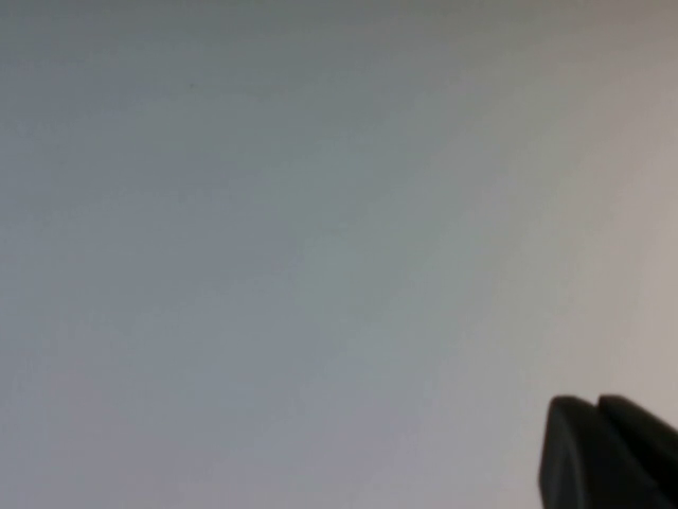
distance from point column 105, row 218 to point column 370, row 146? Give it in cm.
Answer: 16.5
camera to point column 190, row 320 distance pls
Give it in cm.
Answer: 38.8
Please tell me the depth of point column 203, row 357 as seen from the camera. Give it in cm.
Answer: 39.1
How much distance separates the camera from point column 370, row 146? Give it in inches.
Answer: 15.8
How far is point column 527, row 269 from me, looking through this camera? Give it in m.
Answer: 0.425
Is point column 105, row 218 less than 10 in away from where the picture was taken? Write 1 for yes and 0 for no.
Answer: 0
